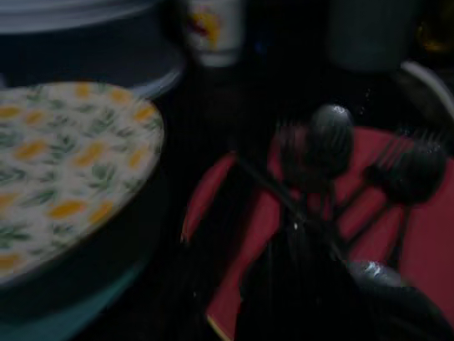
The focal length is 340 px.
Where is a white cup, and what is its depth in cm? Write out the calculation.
Pixel: (215, 13)
Opposite edges: (186, 29), (244, 29)
Size in the image = 244 - 186 = 58 px
Real size ≈ 7.1 cm
Distance from the camera = focal length · real size / size in the image = 340 · 7.1 / 58 = 41.6 cm
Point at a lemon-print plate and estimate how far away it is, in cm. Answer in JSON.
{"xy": [80, 143], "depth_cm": 21.7}
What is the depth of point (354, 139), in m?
0.284
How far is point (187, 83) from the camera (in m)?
0.415
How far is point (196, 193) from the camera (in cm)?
23.6
